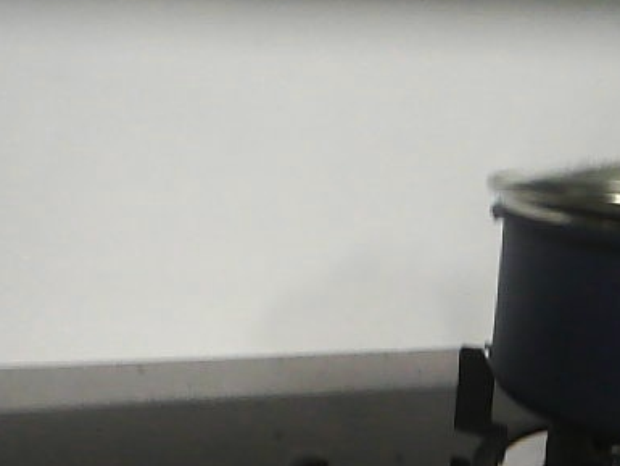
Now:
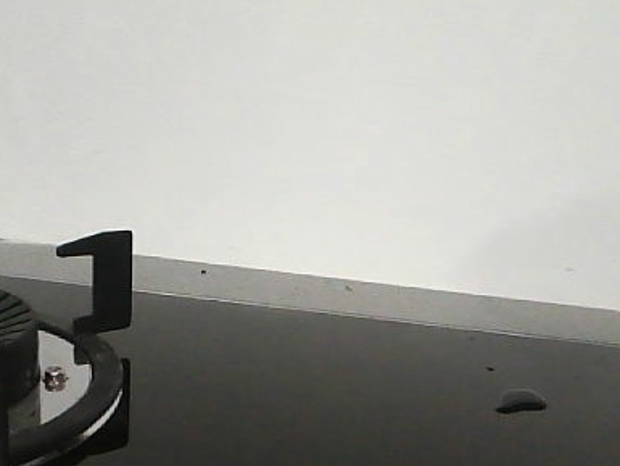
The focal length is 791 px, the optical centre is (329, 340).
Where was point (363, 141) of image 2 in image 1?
[130, 226]
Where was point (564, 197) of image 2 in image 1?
[331, 255]
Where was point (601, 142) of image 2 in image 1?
[354, 203]
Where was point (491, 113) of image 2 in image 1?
[251, 187]
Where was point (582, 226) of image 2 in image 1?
[351, 279]
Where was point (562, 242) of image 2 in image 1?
[337, 296]
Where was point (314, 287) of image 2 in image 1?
[104, 375]
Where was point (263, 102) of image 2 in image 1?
[20, 200]
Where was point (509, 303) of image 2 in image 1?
[298, 360]
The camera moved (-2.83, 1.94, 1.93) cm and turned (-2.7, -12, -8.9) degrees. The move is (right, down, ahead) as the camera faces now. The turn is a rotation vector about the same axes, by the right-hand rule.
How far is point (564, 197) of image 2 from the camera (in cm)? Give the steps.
Match in image 1: (331, 255)
Lens distortion: small
With the camera's turn undone = (331, 255) rotated by (2.7, 12, 8.9) degrees = (516, 229)
Shift in x = 516 - 564 = -48 px
Pixels from centre = 516 - 329 = 187 px
Depth = (focal length * move right - pixels from centre * move ahead) / shift = (791 * (-2.83) - 187 * 1.93) / (-48) = (-2238.53 - 360.91) / (-48) = -2599.44 / (-48) = 54.2 cm
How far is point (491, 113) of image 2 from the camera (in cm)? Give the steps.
Match in image 1: (251, 187)
Lens distortion: small
With the camera's turn undone = (251, 187) rotated by (2.7, 12, 8.9) degrees = (445, 150)
Shift in x = 445 - 491 = -46 px
Pixels from centre = 445 - 329 = 116 px
Depth = (focal length * move right - pixels from centre * move ahead) / shift = (791 * (-2.83) - 116 * 1.93) / (-46) = (-2238.53 - 223.88) / (-46) = -2462.41 / (-46) = 53.5 cm
